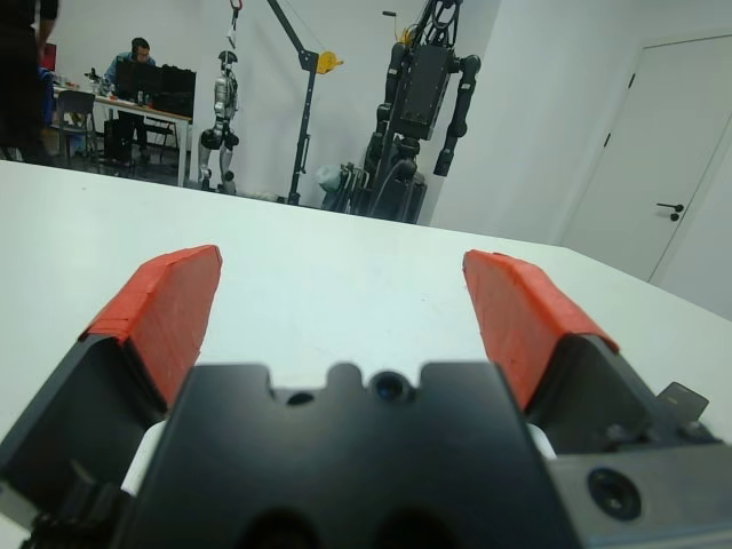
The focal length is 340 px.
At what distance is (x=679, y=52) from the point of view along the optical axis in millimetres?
2072

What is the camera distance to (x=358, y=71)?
2584 millimetres

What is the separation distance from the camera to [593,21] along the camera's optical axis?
234.1 cm

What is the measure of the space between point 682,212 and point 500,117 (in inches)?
52.01

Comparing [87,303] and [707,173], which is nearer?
[87,303]

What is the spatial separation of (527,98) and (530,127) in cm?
20.2

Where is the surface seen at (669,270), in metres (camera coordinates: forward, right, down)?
(1.963, 1.878, -0.106)

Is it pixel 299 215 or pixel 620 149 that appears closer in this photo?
pixel 299 215

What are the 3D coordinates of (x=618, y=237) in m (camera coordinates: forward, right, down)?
(2.369, 1.888, -0.357)

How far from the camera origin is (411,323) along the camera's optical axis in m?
0.318

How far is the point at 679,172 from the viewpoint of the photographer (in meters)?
2.006

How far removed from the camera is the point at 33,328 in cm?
19.8

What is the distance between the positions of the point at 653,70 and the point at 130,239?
131.12 inches

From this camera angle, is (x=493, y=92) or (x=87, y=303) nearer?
(x=87, y=303)

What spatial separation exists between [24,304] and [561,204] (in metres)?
3.406

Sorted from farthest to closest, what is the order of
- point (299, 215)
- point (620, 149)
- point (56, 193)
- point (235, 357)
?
point (620, 149)
point (299, 215)
point (56, 193)
point (235, 357)

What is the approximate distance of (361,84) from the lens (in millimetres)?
2618

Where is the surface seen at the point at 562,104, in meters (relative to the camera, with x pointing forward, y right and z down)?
(2.558, 1.622, -1.380)

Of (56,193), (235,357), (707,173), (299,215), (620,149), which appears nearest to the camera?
(235,357)

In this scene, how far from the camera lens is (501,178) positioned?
276.9cm

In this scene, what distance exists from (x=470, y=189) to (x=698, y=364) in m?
2.643

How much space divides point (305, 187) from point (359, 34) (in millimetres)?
1153

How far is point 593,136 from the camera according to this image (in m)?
2.646
